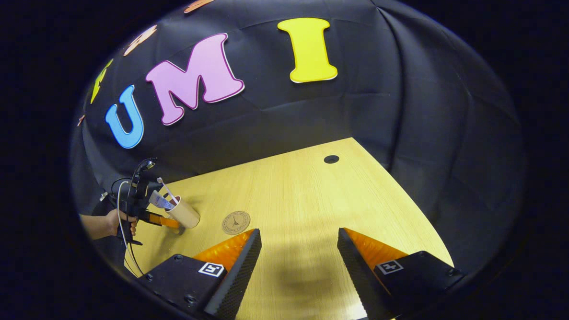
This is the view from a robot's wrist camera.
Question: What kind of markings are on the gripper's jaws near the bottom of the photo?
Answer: Each side has a small square black-and-white marker, like a simple printed code.

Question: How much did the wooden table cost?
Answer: Can't tell from the photo.

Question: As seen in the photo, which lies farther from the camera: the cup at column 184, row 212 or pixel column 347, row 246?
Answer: the cup at column 184, row 212

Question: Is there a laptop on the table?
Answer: No.

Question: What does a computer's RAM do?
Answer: Temporarily holds data in use.

